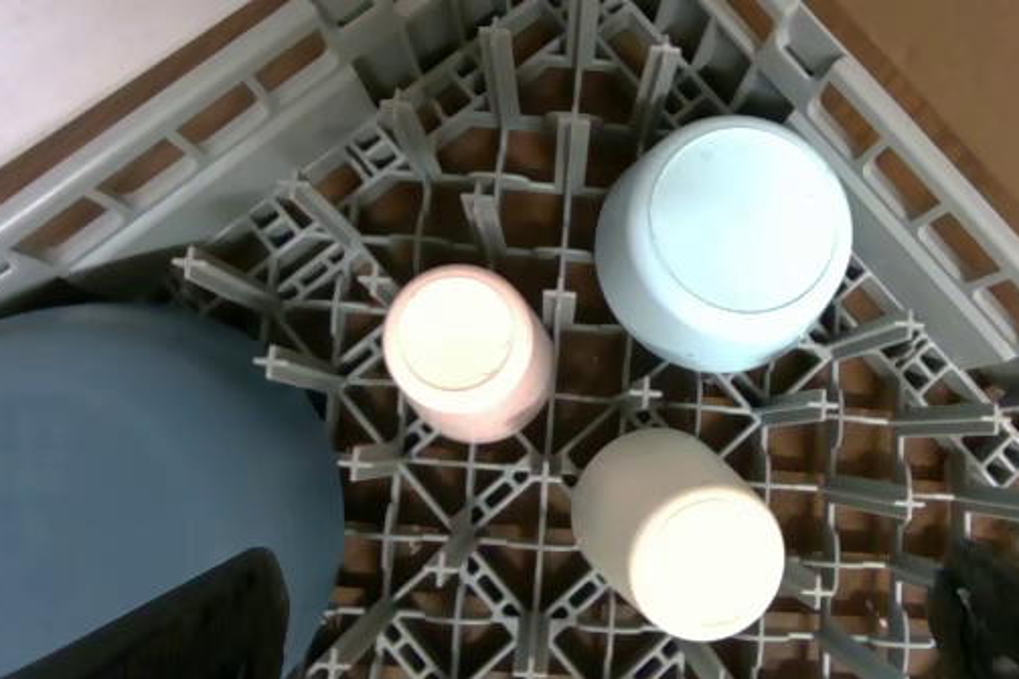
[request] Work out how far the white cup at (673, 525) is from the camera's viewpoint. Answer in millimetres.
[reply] 227 millimetres
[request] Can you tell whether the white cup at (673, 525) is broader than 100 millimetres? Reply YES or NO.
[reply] NO
